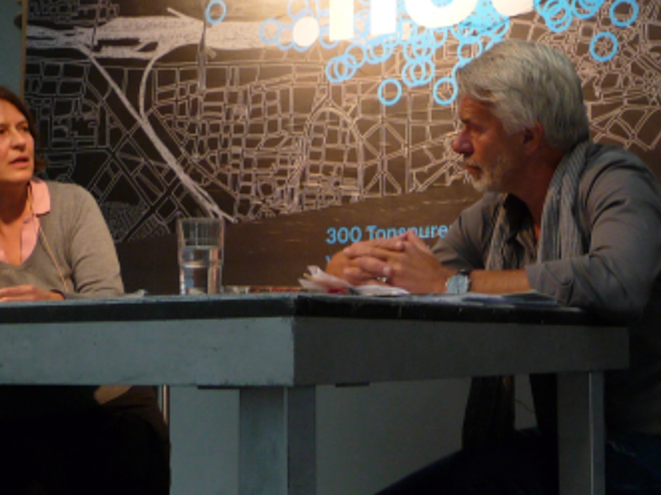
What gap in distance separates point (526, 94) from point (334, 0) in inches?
58.0

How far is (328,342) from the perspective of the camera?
1.12 metres

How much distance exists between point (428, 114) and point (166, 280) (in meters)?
0.96

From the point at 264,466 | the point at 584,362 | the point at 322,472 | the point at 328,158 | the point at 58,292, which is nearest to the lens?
the point at 264,466

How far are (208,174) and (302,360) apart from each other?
2534mm

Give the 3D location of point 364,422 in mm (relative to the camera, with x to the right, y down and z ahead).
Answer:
(147, 743, 5313)

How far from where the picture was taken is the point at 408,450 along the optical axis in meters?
5.18

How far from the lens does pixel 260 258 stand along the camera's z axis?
3.45m

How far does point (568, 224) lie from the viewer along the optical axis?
190cm

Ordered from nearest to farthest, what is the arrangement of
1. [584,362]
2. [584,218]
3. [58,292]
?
[584,362]
[584,218]
[58,292]

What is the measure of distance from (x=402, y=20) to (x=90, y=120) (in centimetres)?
109

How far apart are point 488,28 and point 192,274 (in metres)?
1.64

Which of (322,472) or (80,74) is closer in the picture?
(80,74)

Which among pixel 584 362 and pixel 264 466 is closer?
pixel 264 466

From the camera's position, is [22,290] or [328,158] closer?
[22,290]

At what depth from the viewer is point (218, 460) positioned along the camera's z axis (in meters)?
5.59

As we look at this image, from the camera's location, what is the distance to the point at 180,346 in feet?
3.72

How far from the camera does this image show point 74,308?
119 cm

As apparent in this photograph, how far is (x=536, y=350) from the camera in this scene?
144 centimetres

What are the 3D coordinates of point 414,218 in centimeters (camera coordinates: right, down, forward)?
(22, -7, 319)

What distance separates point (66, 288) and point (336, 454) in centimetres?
288

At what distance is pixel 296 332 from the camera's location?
1076 millimetres

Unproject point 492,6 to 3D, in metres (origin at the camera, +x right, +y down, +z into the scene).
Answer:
(0.41, -0.61, 3.10)
